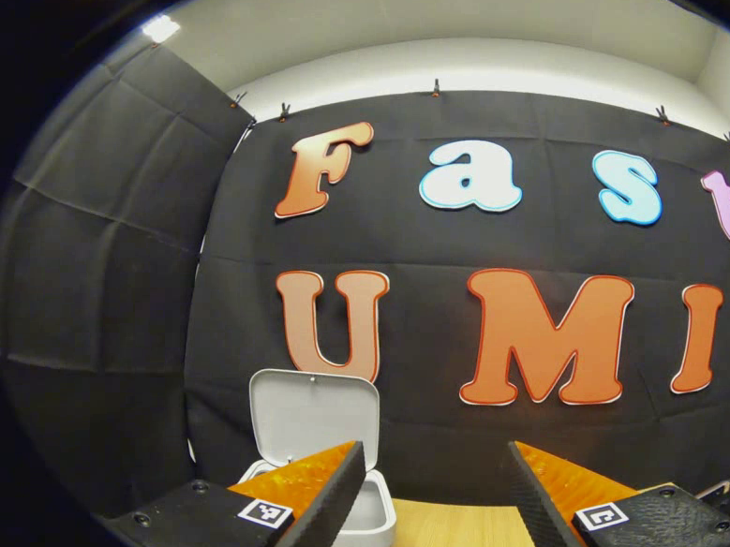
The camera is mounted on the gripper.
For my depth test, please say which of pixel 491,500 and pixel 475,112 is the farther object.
Pixel 475,112

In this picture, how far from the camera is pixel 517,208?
Approximately 626 millimeters

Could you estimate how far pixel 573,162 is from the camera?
Approximately 585 millimeters

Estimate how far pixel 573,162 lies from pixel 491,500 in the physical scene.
Approximately 1036 millimeters

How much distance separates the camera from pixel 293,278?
Approximately 807 millimeters

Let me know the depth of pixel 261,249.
Approximately 893 millimeters

